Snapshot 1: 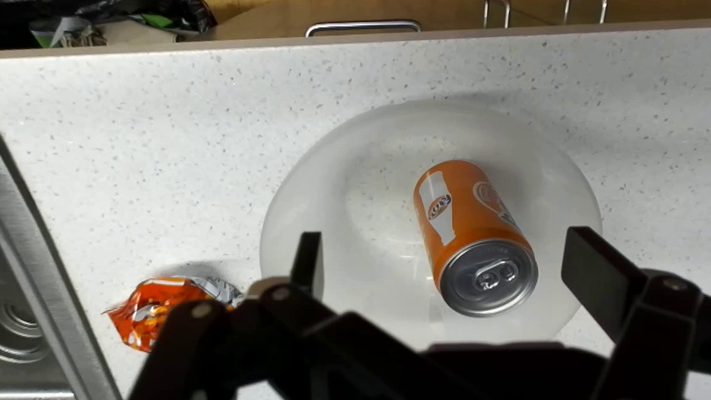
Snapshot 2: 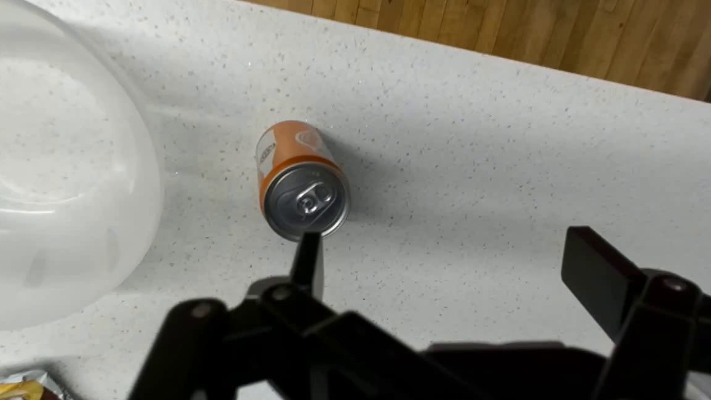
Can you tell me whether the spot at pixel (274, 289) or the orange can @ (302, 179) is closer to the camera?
The spot at pixel (274, 289)
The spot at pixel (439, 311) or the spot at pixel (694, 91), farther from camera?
The spot at pixel (694, 91)
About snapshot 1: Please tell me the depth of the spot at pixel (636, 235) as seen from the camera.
About 13.9 inches
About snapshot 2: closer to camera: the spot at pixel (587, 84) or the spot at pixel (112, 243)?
The spot at pixel (112, 243)
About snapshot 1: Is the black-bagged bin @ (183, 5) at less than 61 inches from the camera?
Yes
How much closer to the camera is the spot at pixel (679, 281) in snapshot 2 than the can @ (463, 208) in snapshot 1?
5.8 inches
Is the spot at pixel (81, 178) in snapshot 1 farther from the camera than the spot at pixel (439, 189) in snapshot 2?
No
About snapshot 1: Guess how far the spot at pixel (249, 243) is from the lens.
About 14.4 inches
